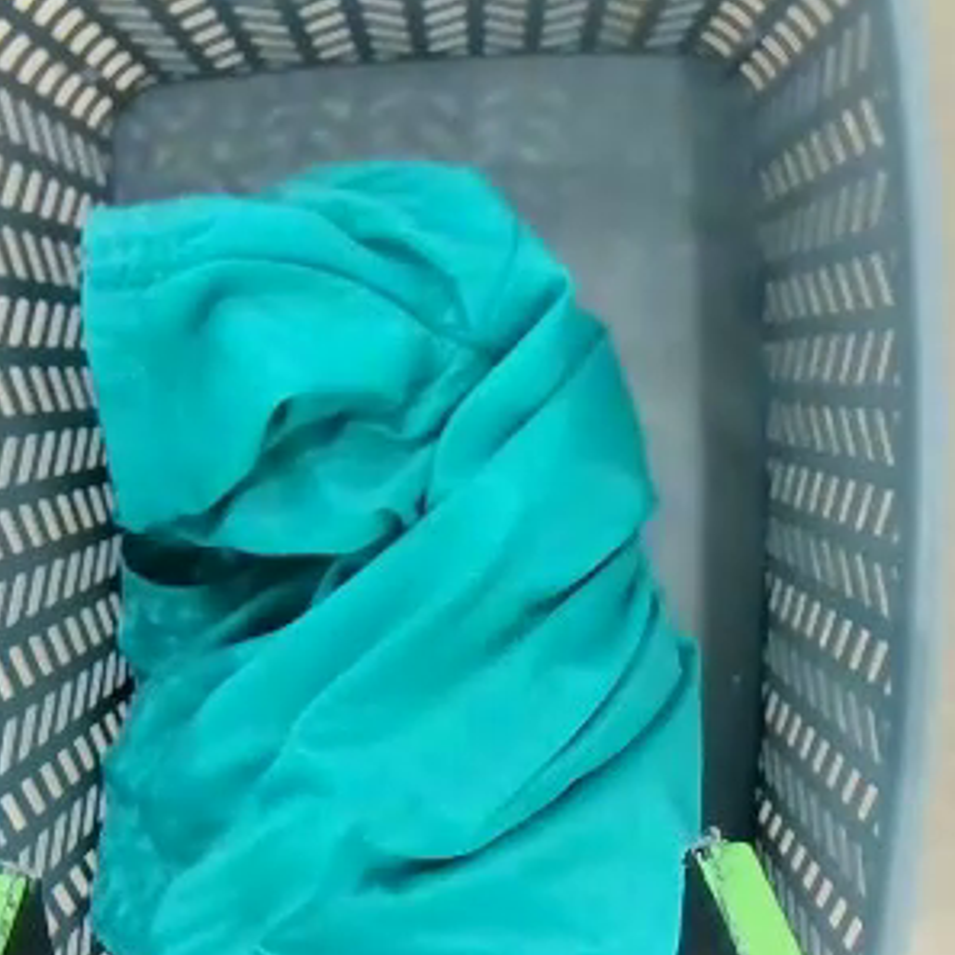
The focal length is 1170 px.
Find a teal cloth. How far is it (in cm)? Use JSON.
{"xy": [400, 770], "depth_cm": 27.3}
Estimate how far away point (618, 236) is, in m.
0.341
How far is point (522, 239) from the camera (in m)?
0.280
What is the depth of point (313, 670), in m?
0.284
